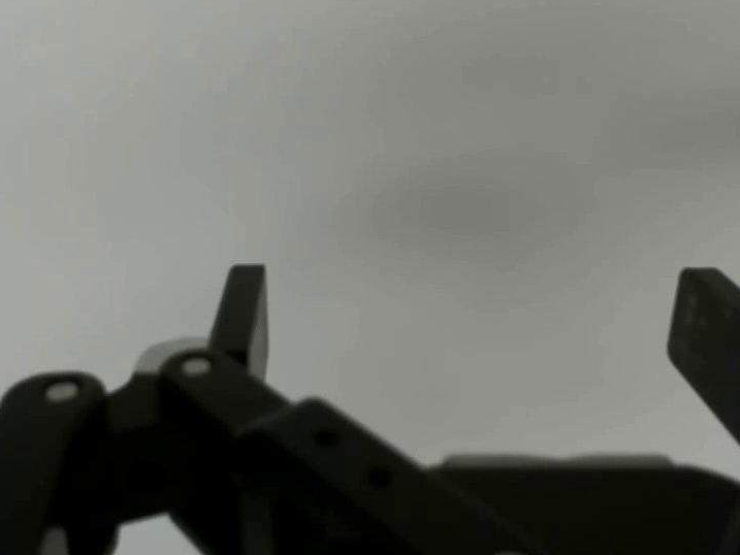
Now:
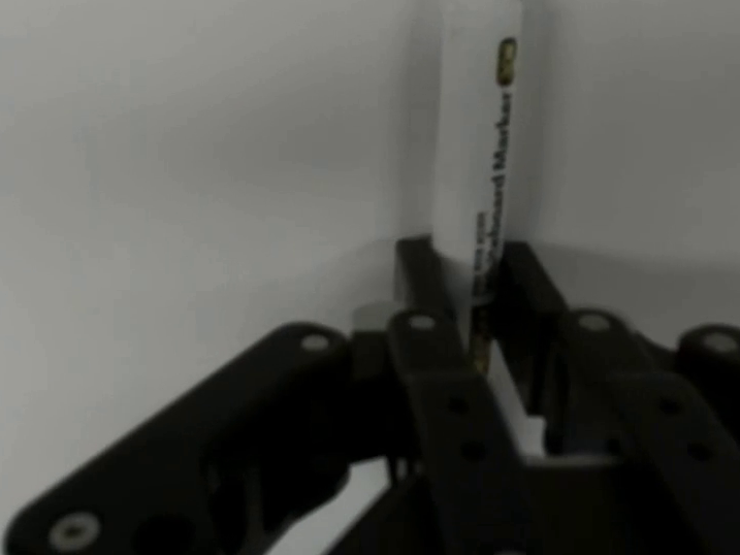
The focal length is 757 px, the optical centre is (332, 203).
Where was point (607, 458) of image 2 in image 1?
on the gripper
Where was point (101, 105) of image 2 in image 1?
out of view
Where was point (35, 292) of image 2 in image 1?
[487, 79]
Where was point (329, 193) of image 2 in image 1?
out of view
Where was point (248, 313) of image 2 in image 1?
[632, 66]
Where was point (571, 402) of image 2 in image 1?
on the gripper
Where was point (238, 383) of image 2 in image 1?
on the gripper
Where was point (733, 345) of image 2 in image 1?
on the gripper
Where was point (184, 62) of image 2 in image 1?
out of view
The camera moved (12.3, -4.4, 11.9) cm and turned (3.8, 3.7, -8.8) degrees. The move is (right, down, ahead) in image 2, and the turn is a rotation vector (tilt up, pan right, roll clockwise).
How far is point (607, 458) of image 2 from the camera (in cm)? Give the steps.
Same point in image 1: it moves with the camera, so can't triangulate
Depth by eye ≈ 9.9 cm
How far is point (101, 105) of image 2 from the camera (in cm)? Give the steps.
Same point in image 1: out of view, so can't triangulate
Depth by eye ≈ 17.0 cm
